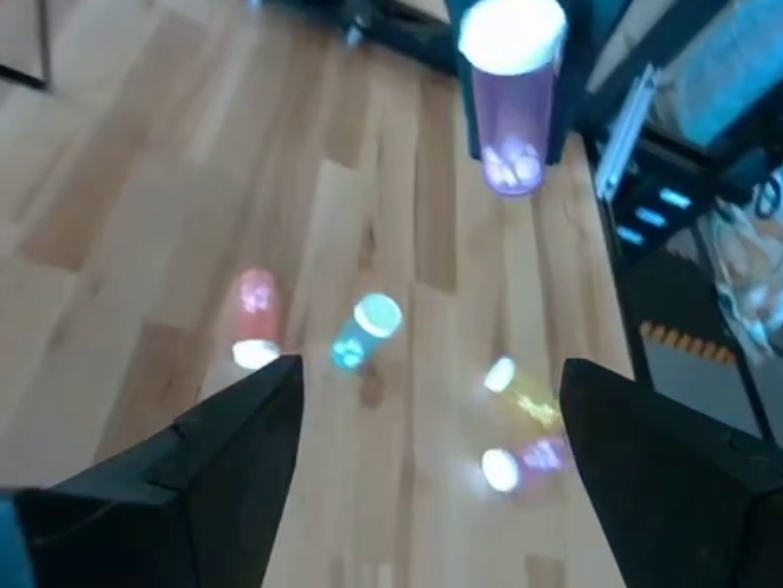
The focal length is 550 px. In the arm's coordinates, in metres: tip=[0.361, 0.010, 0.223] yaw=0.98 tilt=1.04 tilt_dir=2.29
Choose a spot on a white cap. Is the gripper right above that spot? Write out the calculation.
White cap: pixel (512, 34)
Spot straight below the gripper: (236, 569)
Offset right in the image ≈ 0.013 m
Offset up in the image ≈ 0.097 m
Image right, in the arm's axes = (cos(yaw), sin(yaw)) = (cos(0.98), sin(0.98)) = (0.557, 0.830)
Image up, in the arm's axes = (-sin(yaw), cos(yaw)) = (-0.830, 0.557)
Move = offset right × image right + offset up × image up = 0.013 × (0.557, 0.830) + 0.097 × (-0.830, 0.557) = (-0.073, 0.065) m
Goal = tip + move = (0.361, 0.010) + (-0.073, 0.065) = (0.288, 0.075) m
Length of the move = √((-0.073)² + 0.065²) = 0.098 m
Lined up (within 0.02 m)? 0.098 ≥ 0.02, so no
